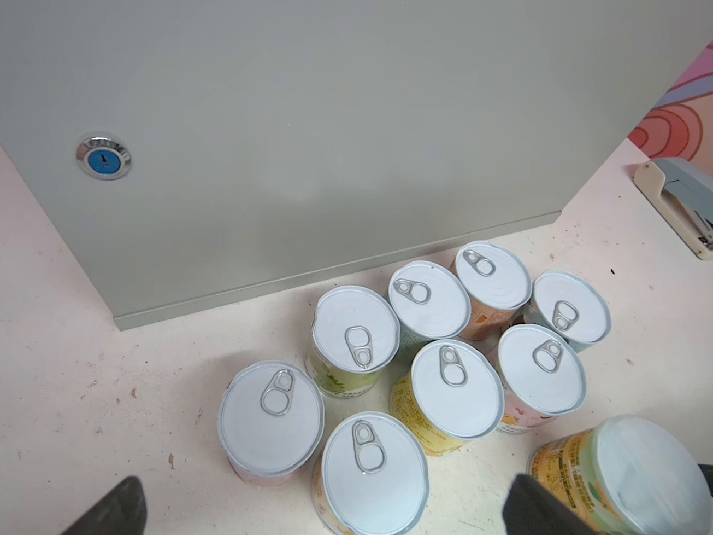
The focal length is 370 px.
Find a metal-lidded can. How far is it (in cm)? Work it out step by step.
Position in the image: (372, 470)
Endpoints: (313, 477), (428, 477)
Apparent span = 428 − 313 = 115 px
Real span ≈ 7.8 cm
Depth = focal length × real span / apparent span = 370 × 7.8 / 115 = 25.1 cm
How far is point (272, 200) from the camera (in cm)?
27.8
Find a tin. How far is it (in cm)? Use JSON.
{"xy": [489, 270], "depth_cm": 35.3}
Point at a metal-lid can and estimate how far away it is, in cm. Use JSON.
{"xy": [446, 400], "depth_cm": 28.1}
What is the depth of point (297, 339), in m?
0.36
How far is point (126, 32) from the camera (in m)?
0.16
